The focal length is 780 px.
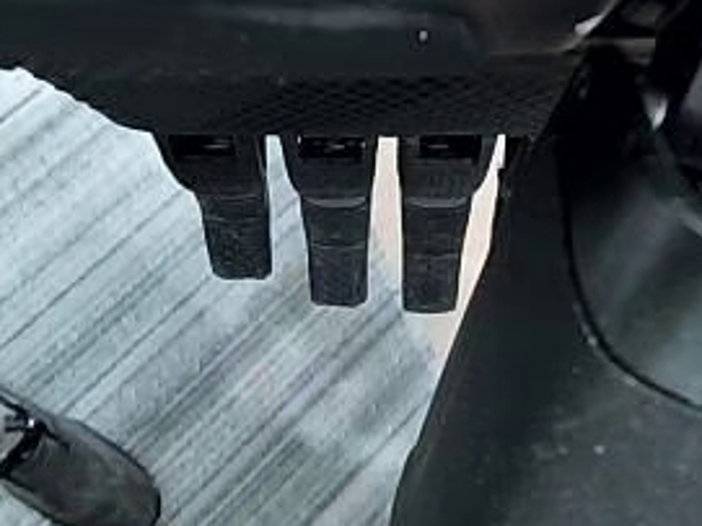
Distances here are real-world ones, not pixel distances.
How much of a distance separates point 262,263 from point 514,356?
133 millimetres

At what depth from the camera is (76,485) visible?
54.6 cm

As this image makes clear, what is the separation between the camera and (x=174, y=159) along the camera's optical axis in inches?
5.58

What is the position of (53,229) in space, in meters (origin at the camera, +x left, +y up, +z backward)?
(0.212, 0.023, -0.575)

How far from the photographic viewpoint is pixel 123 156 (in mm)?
589

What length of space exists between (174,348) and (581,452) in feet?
1.781

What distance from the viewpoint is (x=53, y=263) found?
22.54 inches

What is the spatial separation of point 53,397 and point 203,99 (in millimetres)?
521

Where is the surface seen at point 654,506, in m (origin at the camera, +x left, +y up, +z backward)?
(-0.026, -0.021, -0.064)

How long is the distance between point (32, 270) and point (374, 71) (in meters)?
0.554

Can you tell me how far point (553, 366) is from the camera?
0.062 metres

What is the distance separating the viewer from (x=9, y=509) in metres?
0.555

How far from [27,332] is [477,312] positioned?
549 millimetres

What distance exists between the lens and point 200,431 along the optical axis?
58.1cm

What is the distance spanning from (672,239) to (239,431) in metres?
0.557

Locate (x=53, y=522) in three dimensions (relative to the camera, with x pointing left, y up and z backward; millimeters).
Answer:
(209, -182, -559)

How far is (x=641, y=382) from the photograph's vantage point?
0.059 metres

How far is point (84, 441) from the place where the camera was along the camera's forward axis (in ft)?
1.808
